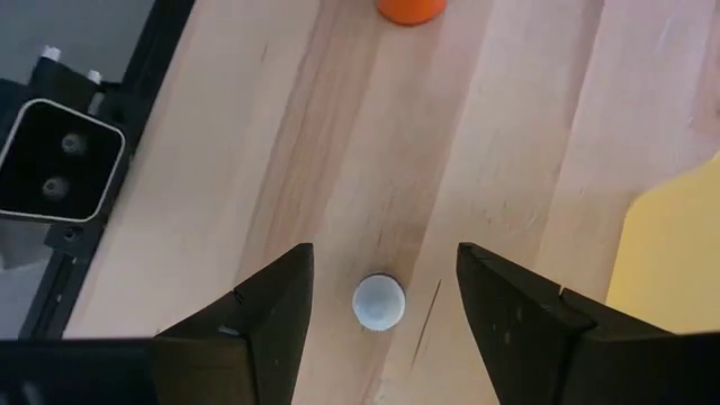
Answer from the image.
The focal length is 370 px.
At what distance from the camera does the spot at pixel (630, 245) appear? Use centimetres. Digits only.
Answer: 14.2
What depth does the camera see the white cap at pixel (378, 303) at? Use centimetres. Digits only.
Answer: 11.8
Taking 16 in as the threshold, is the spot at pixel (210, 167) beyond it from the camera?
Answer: Nope.
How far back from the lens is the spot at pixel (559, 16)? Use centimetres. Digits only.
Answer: 16.1
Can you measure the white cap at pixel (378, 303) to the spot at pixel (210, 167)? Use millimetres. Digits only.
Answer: 102
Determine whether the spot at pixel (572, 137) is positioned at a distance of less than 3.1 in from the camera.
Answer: Nope.
